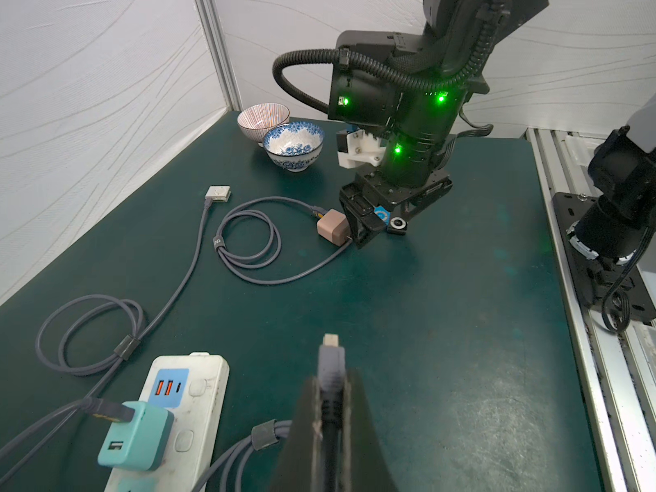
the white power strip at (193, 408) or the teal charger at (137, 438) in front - The teal charger
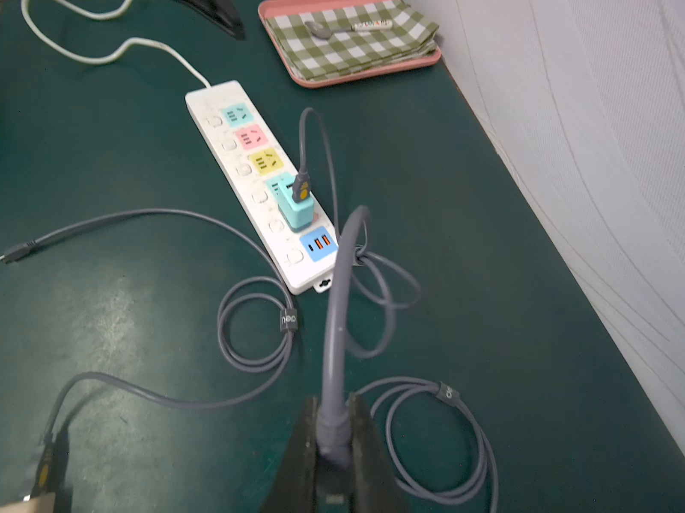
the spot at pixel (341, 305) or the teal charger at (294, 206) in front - The spot at pixel (341, 305)
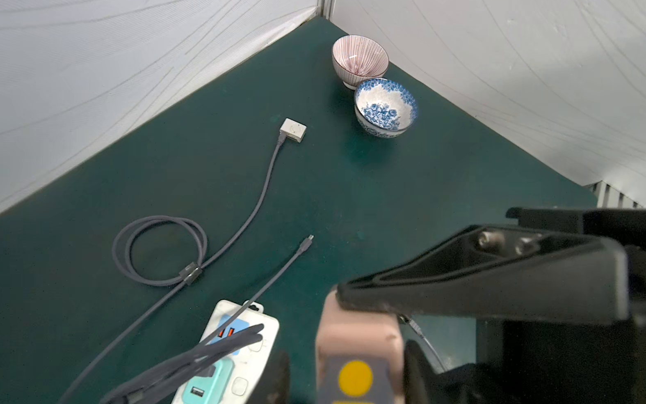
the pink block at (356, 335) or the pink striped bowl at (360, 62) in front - The pink block
